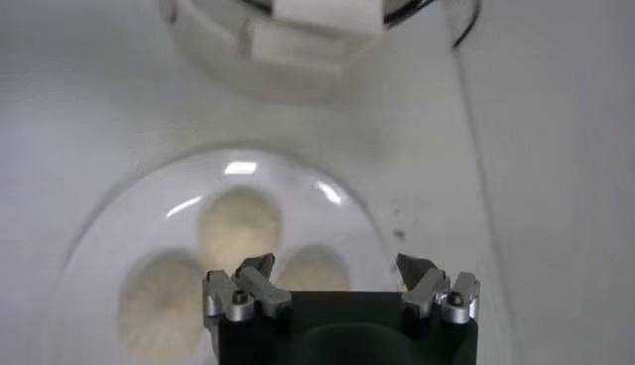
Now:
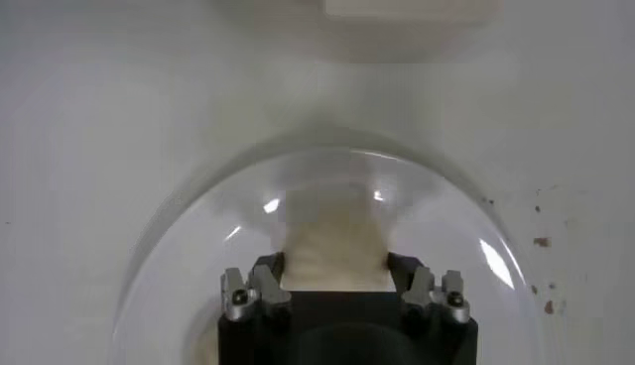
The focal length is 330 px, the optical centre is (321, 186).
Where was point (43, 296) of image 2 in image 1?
out of view
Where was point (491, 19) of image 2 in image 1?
[370, 91]
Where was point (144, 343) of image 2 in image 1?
[87, 283]
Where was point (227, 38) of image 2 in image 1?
[187, 75]
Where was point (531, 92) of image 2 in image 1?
[395, 139]
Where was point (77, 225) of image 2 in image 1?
[41, 191]
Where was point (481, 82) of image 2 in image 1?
[363, 128]
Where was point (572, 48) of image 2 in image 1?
[421, 116]
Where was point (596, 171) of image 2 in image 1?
[437, 193]
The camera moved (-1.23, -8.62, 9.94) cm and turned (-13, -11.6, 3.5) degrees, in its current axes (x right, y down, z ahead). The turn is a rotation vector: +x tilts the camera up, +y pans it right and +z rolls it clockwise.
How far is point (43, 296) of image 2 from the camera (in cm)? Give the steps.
Match in image 1: out of view, so can't triangulate
Depth ≈ 24.2 cm
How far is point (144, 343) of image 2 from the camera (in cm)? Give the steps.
Match in image 1: (87, 283)
Lens distortion: small
With the camera's turn undone = (87, 283) rotated by (13, 11.6, -3.5) degrees = (186, 210)
Parallax in y = 210 − 343 = -133 px
Pixels from centre = 210 − 186 = 24 px
Depth = (focal length × move down − pixels from centre × move ahead) ÷ parallax = (330 × (-8.62) − 24 × 9.94) ÷ (-133) = (-2844.6 − 238.56) ÷ (-133) = -3083.16 ÷ (-133) = 23.2 cm
